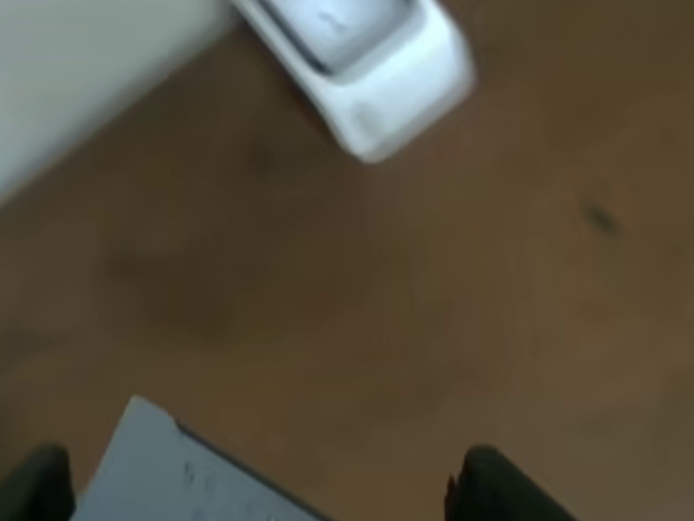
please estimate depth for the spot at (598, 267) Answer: 46.1 centimeters
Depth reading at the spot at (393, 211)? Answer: 48.9 centimeters
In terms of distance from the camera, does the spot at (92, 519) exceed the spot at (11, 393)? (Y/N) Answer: N
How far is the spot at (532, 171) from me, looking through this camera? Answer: 48.3 centimeters
